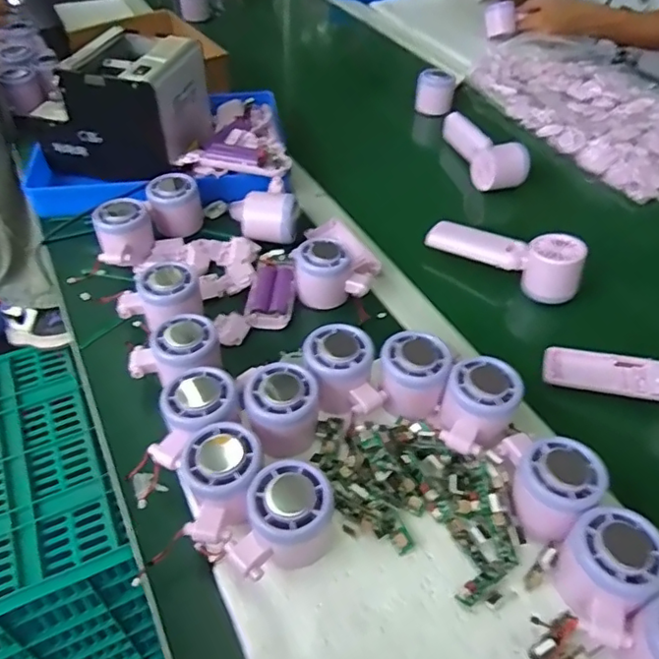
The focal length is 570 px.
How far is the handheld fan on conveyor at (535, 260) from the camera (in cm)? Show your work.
Edges: (424, 244), (586, 261)
Real size ≈ 17.9 cm
Size in the image = √((586 − 424)² + (261 − 244)²) = 163 px
Depth = focal length × real size / size in the image = 570 × 17.9 / 163 = 62.6 cm
